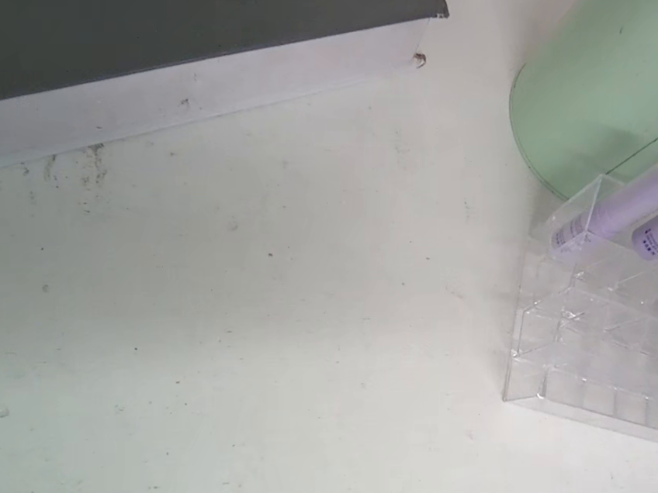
How far would I have to move to get from the surface at (x=54, y=367) to the surface at (x=604, y=108) in a straight line? (in millimetres) around 257 millimeters
How far would I have to move to get from the surface at (x=423, y=380) to the surface at (x=150, y=455) in a straight line? (in millimetres) around 118 millimeters
How far would I have to move to get from the surface at (x=539, y=457) to the surface at (x=480, y=336) in a straight line? (in millimetres) around 68 millimeters
Of the surface at (x=150, y=455) and the surface at (x=480, y=336), which has the smaller depth? the surface at (x=150, y=455)
What's the camera's distance to the surface at (x=54, y=367)? (in millimetres) around 236 millimeters
